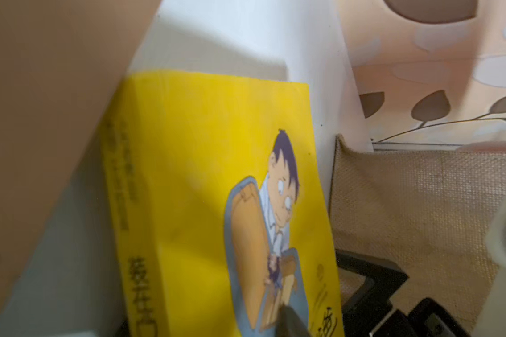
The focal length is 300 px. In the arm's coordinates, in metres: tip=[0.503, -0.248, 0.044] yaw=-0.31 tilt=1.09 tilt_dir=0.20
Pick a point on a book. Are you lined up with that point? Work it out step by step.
Book: at (218, 208)
Going straight down, the gripper lands at: (213, 321)
Offset right in the picture ≈ -0.001 m
Offset up in the picture ≈ 0.034 m
Picture right, in the arm's axes = (cos(yaw), sin(yaw)) = (cos(-0.31), sin(-0.31)) = (0.952, -0.305)
Picture up, in the arm's axes = (-sin(yaw), cos(yaw)) = (0.305, 0.952)
Move = offset right × picture right + offset up × picture up = -0.001 × (0.952, -0.305) + 0.034 × (0.305, 0.952) = (0.009, 0.033) m
Target = tip + move = (0.503, -0.248) + (0.009, 0.033) = (0.512, -0.215) m
Length of the move = √(0.009² + 0.033²) = 0.034 m
Lined up (within 0.02 m)? 0.034 ≥ 0.02, so no
